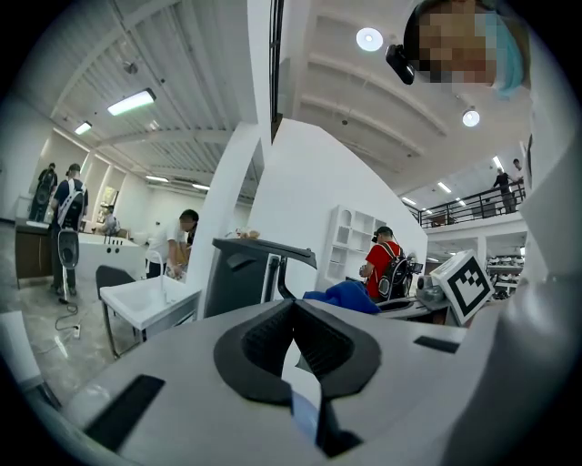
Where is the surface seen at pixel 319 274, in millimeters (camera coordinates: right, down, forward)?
(450, 665, 2094)

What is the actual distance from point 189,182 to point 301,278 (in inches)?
185.97

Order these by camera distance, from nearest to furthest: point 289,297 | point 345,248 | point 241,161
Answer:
point 289,297 → point 241,161 → point 345,248

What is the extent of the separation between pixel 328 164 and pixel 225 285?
2.508 metres

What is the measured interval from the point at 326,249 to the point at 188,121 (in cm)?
303.5

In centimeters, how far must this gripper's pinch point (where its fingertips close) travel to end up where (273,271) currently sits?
68.7

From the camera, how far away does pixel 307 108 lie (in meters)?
3.665

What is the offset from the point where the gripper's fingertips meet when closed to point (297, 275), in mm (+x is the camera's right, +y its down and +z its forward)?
(32, 206, 697)

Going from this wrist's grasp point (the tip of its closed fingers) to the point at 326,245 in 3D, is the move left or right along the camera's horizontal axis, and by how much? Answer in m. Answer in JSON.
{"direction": "right", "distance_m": 0.561}

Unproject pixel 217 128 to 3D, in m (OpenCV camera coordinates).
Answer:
(-1.149, -1.628, 1.701)

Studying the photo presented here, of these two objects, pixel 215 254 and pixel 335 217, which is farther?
pixel 335 217

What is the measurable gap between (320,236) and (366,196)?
1.207 m

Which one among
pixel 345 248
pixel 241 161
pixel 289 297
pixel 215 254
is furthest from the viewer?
pixel 345 248

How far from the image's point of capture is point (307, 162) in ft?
7.582

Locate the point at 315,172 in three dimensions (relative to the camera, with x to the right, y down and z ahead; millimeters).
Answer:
(424, -1064, 2301)

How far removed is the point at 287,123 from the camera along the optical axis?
2409 millimetres

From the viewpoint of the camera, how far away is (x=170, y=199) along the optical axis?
390.3 cm

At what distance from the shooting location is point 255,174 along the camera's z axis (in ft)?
8.417

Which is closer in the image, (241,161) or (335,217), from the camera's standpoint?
(241,161)

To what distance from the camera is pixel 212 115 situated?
55.96 inches

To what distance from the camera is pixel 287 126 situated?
7.865 feet

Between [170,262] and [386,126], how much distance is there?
21.031 ft

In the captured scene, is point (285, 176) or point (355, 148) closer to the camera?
point (285, 176)

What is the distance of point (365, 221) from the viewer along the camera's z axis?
2.215 metres

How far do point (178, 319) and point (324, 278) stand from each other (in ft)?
5.683

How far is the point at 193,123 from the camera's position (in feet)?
5.111

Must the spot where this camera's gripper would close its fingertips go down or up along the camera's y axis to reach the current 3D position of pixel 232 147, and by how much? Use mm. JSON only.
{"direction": "up", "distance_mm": 962}
